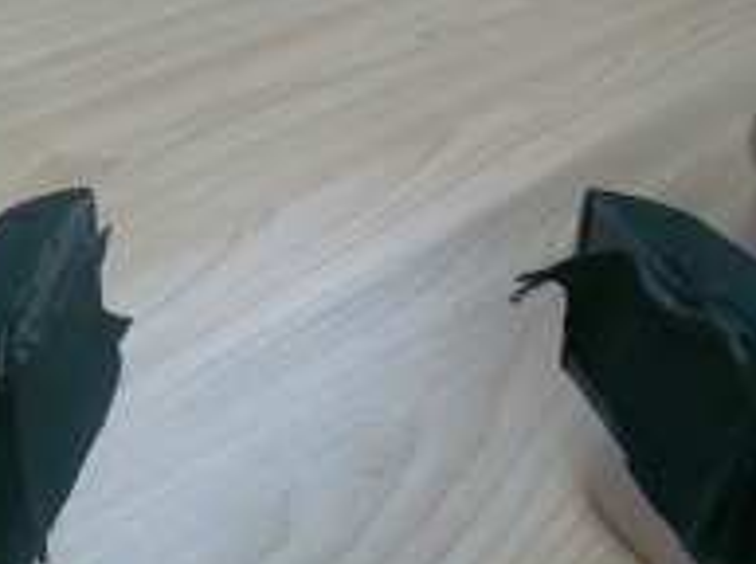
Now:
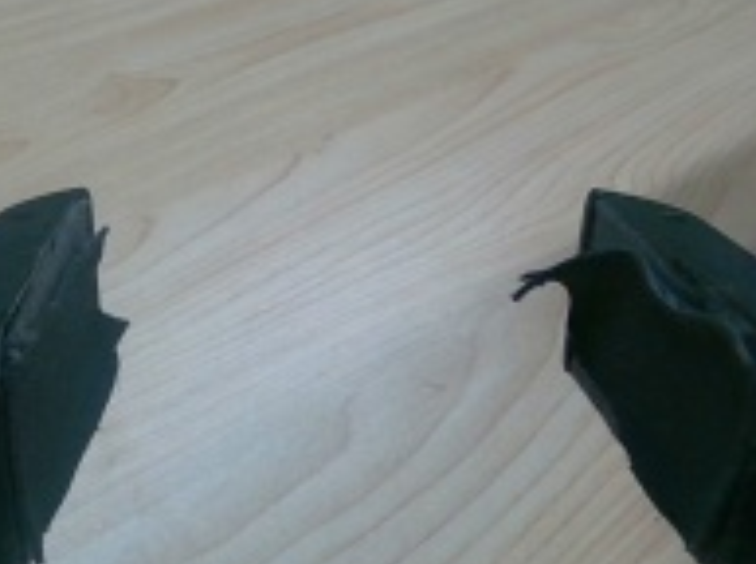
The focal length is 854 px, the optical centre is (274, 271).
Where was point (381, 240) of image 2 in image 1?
[321, 319]
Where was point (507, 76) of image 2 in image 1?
[446, 141]
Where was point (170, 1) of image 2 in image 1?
[110, 77]
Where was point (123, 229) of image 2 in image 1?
hidden
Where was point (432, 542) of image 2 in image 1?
out of view
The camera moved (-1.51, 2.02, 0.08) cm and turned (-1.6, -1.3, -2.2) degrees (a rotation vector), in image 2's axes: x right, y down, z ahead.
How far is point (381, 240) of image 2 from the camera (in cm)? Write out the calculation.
Match in image 1: (321, 319)
Lens distortion: small
With the camera's turn undone = (321, 319) rotated by (1.6, 1.3, 2.2) degrees = (339, 297)
Parallax in y = 297 − 240 = 57 px
Pixels from centre = 297 − 271 = 26 px
Depth = (focal length × move down − pixels from centre × move ahead) / parallax = (854 × 2.02 − 26 × 0.08) / 57 = (1725.08 − 2.08) / 57 = 1723 / 57 = 30.2 cm
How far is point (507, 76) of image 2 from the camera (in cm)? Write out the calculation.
Match in image 1: (446, 141)
Lens distortion: small
With the camera's turn undone = (446, 141) rotated by (1.6, 1.3, 2.2) degrees = (472, 123)
Parallax in y = 123 − 76 = 47 px
Pixels from centre = 123 − 271 = -148 px
Depth = (focal length × move down − pixels from centre × move ahead) / parallax = (854 × 2.02 − (-148) × 0.08) / 47 = (1725.08 − (-11.84)) / 47 = 1736.92 / 47 = 37.0 cm
